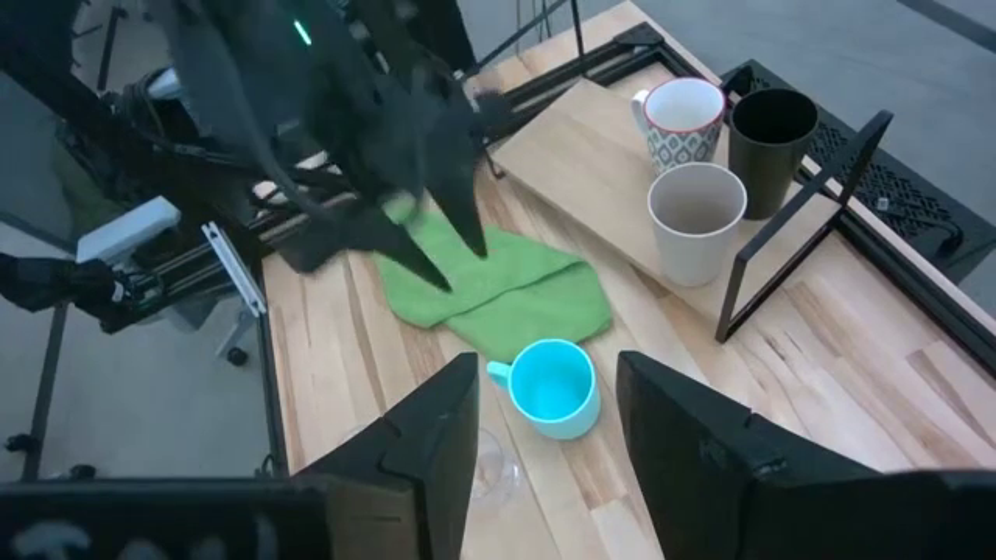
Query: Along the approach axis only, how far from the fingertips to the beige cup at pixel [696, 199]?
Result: approx. 0.407 m
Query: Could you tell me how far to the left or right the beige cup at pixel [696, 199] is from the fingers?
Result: 0.186 m right
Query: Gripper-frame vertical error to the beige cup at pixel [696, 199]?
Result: 0.045 m down
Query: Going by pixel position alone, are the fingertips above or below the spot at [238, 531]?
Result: above
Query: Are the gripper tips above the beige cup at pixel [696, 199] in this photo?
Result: no
